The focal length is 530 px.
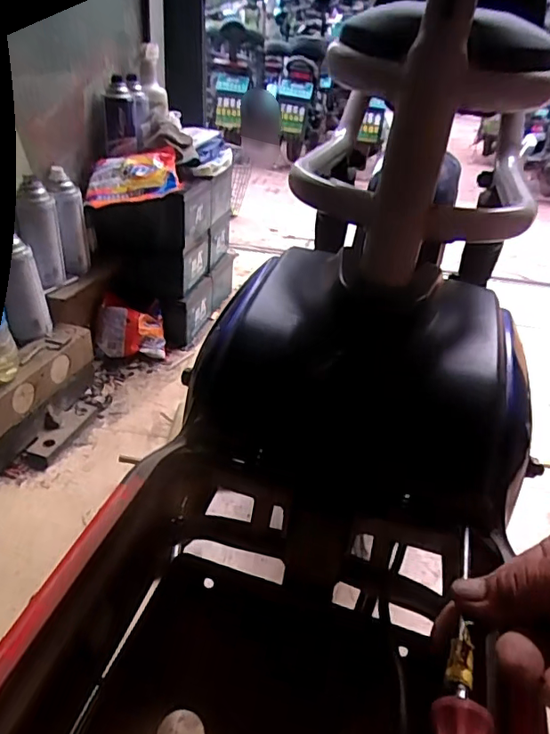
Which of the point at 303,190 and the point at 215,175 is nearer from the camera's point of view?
the point at 303,190

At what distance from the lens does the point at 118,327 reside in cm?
96.6

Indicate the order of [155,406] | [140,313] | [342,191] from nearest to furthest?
[342,191] → [155,406] → [140,313]

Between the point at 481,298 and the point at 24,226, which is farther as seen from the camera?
the point at 24,226

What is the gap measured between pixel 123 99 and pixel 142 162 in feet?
0.450

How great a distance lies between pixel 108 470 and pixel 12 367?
193mm

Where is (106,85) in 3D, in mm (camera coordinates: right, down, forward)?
(-311, -518, 977)

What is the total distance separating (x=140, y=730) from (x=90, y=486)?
432 mm

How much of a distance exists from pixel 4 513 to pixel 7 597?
0.128 m

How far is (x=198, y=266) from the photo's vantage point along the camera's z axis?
107.6 centimetres

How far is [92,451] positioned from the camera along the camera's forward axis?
79.5cm

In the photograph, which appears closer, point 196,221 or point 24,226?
point 24,226

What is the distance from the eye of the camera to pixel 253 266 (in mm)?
1481

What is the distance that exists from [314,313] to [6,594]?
0.481 meters

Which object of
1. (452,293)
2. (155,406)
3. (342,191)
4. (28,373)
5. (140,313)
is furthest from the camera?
(140,313)

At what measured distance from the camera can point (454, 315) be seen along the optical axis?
383mm

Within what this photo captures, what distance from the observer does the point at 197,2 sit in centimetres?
126.1

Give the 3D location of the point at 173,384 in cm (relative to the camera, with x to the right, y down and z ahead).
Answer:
(-18.3, 3.1, 94.9)

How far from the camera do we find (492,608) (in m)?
0.250

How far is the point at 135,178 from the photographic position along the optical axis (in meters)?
0.916

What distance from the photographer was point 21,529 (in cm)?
65.9

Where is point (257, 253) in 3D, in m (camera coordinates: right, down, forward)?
(-0.051, -0.330, 1.542)

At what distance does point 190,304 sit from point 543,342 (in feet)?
2.907
